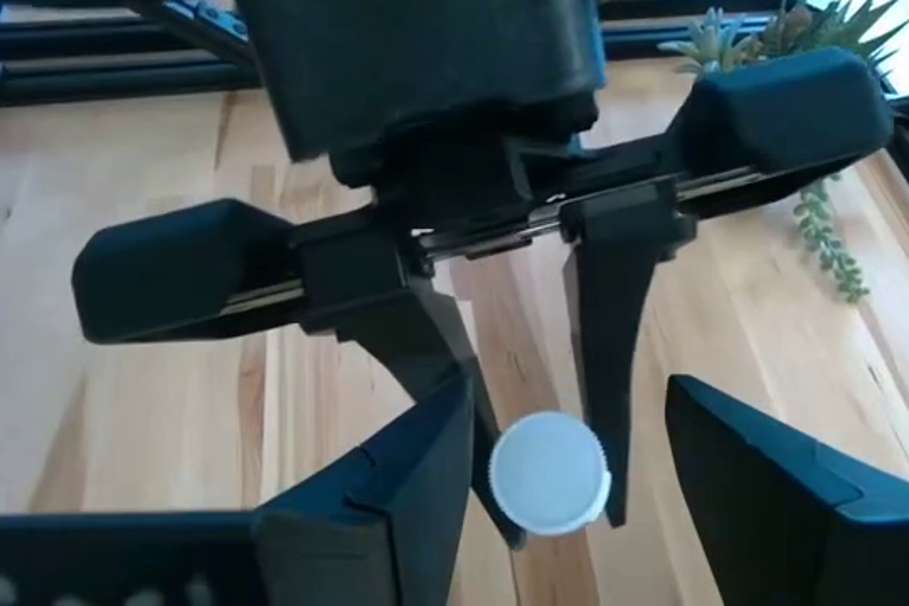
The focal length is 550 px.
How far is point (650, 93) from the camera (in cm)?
47.1
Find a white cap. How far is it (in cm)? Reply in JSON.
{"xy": [547, 472], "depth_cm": 12.2}
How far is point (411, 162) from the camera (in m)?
0.118
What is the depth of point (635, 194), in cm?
13.1
